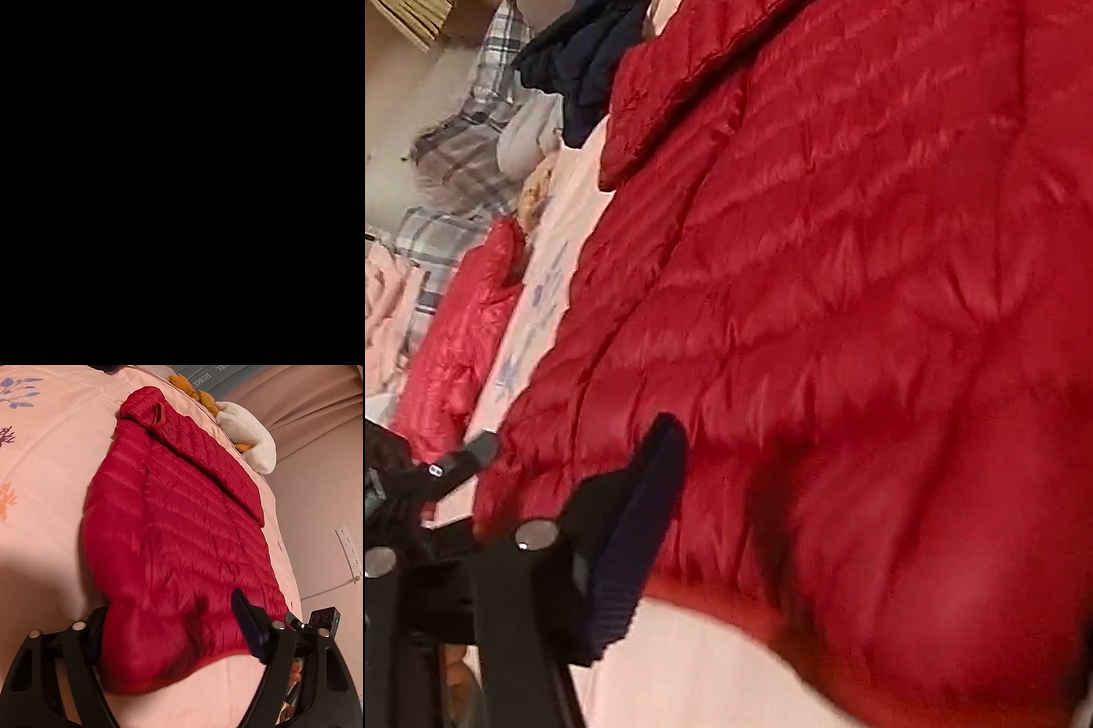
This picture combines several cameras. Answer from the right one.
From this vantage point, how far off is the dark garment at (594, 42) in cm? Format: JSON
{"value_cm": 75.2}
What is the distance between the dark garment at (594, 42) and the point at (511, 129), measured point to point in cm? Format: JSON
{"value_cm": 42.6}
Find the distance between the point at (1018, 339) and the camera. Answer in cm. Format: JSON
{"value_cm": 8.4}
